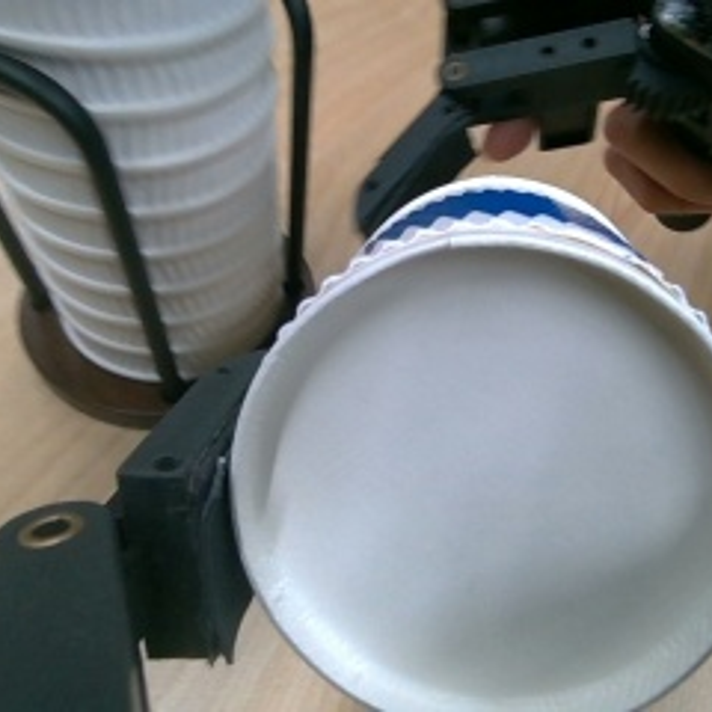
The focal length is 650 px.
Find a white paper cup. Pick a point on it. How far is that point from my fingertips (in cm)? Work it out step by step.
Where the fingertips would meet: pixel (480, 398), depth ≈ 11.4 cm
White paper cup: pixel (505, 499), depth ≈ 7.8 cm
Ahead = object depth - fingertip depth = 7.8 - 11.4 = -3.6 cm
Right of the fingertips ≈ 0.0 cm
Down from the fingertips ≈ 1.0 cm
Distance = √(ahead² + right² + down²) = √((-3.6)² + 0.0² + 1.0²) = 3.7 cm
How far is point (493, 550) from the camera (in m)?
0.079
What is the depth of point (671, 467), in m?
0.076
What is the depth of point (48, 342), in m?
0.226
